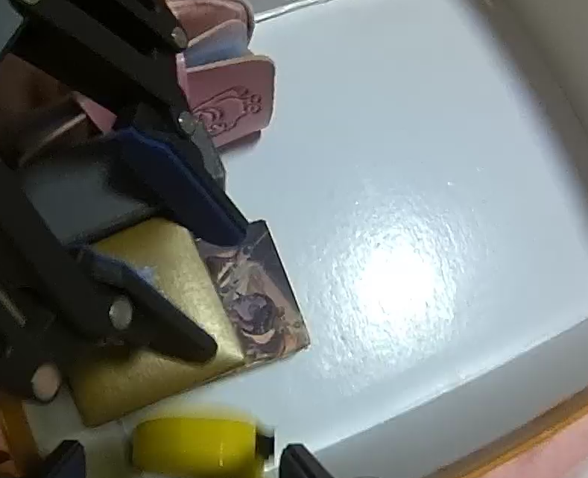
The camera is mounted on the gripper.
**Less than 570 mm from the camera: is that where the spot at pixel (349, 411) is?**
yep

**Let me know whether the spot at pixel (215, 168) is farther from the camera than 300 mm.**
nope

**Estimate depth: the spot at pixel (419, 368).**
approximately 247 mm

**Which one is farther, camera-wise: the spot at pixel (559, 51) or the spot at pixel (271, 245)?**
the spot at pixel (559, 51)

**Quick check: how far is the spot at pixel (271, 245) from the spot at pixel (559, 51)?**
approximately 199 mm

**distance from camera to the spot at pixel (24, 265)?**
approximately 110 mm

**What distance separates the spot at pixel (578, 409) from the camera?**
approximately 156 mm

